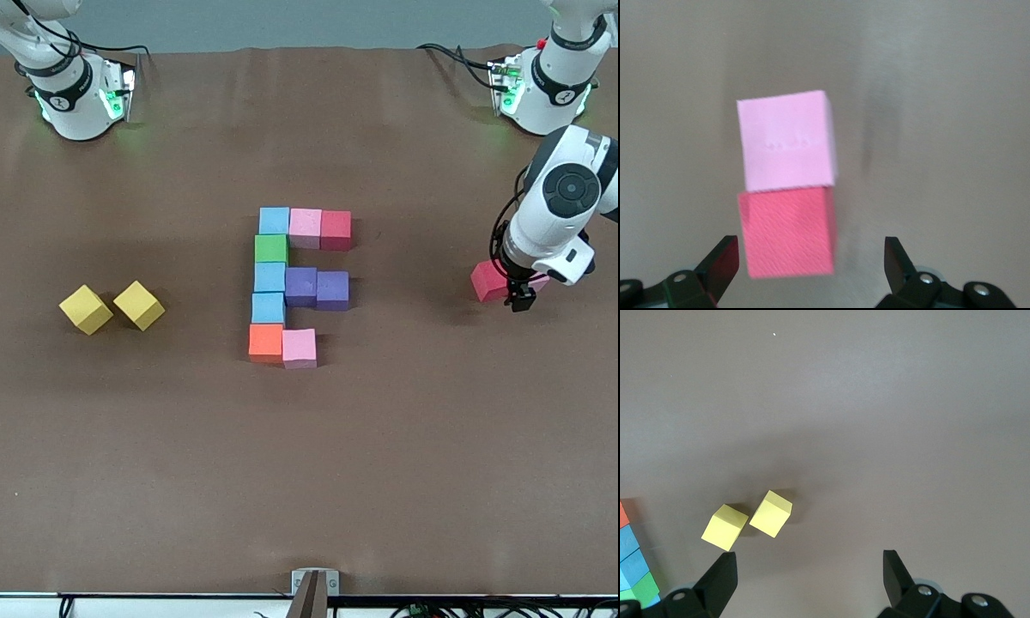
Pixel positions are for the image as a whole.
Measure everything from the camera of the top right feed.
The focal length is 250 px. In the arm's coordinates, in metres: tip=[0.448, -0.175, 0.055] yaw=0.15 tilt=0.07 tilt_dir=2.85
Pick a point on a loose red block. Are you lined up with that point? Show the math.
Loose red block: at (786, 232)
Where the gripper would land: (811, 248)
Gap right in the image ≈ -0.016 m
Gap up in the image ≈ 0.012 m
Image right, in the arm's axes = (cos(yaw), sin(yaw)) = (cos(0.15), sin(0.15)) = (0.989, 0.149)
Image up, in the arm's axes = (-sin(yaw), cos(yaw)) = (-0.149, 0.989)
Move = gap right × image right + gap up × image up = -0.016 × (0.989, 0.149) + 0.012 × (-0.149, 0.989) = (-0.018, 0.009) m
Target = tip + move = (0.448, -0.175) + (-0.018, 0.009) = (0.430, -0.166) m
Distance to move = √((-0.018)² + 0.009²) = 0.02012 m
Lined up (within 0.02 m)? 0.02012 ≥ 0.02, so no
